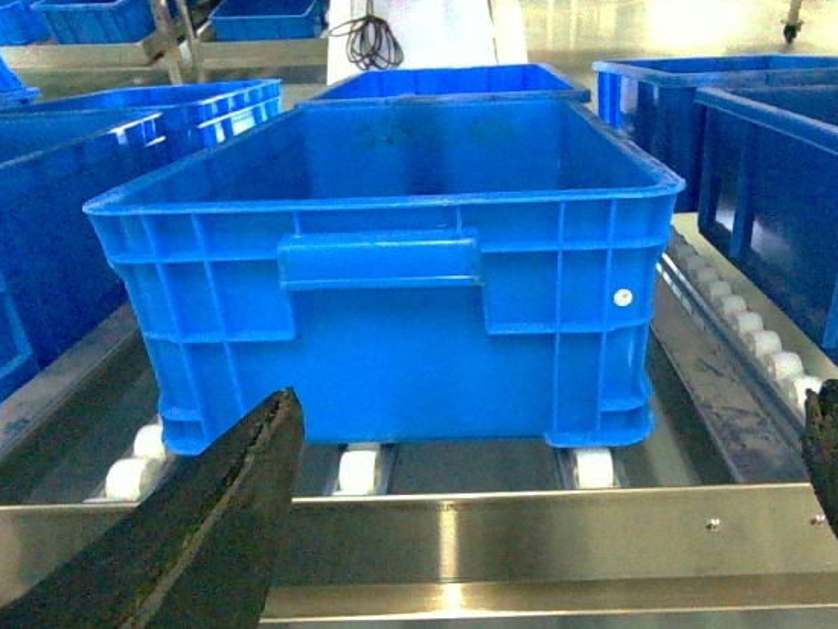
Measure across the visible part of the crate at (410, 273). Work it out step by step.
Real span: about 29.6 cm
Edge pixels: (125, 279), (654, 268)
Apparent span = sqrt((654 - 125)^2 + (279 - 268)^2) = 529 px
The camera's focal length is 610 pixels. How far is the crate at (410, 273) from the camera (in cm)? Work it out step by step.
Depth = focal length * real span / apparent span = 610 * 29.6 / 529 = 34.1 cm
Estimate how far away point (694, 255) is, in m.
0.697
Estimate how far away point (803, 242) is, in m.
0.503
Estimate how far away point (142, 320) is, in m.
0.352
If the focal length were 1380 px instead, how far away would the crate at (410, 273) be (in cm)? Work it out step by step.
Depth = focal length * real span / apparent span = 1380 * 29.6 / 529 = 77.2 cm
